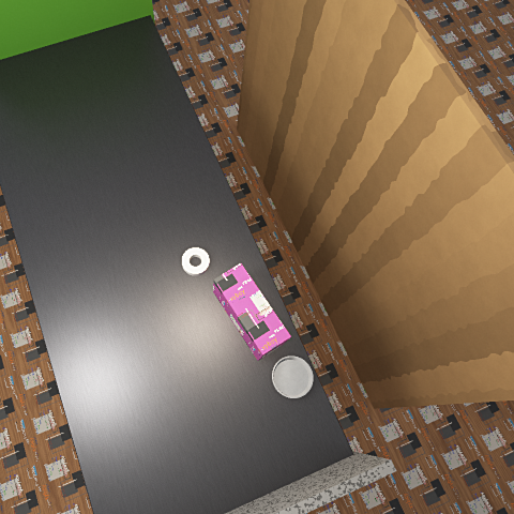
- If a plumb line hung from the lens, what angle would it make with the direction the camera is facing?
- ~20 deg.
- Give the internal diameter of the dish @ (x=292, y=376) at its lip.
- ~8.8 cm.
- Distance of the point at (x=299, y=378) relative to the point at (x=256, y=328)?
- ~17.7 cm.
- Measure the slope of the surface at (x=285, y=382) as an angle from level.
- ~0 deg.
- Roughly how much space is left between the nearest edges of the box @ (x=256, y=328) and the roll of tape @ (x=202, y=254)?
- ~5.2 cm.
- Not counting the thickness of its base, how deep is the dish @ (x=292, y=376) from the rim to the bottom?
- ~1.7 cm.
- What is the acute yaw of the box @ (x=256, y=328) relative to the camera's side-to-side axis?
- ~56 deg.
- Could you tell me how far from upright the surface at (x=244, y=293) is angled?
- ~90 deg.
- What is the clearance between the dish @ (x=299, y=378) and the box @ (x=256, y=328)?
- ~2.5 cm.
